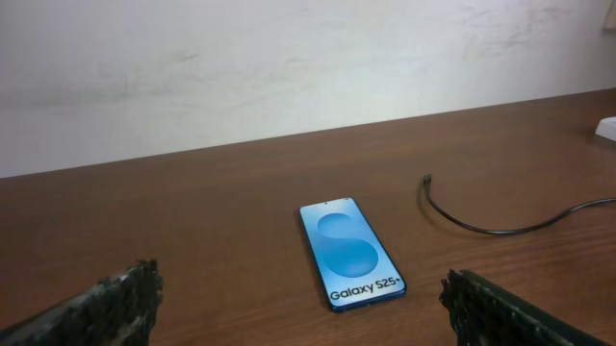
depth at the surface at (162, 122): 58 cm
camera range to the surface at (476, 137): 57 cm
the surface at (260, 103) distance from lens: 60 cm
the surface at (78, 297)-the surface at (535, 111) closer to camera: the surface at (78, 297)
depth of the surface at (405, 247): 35 cm
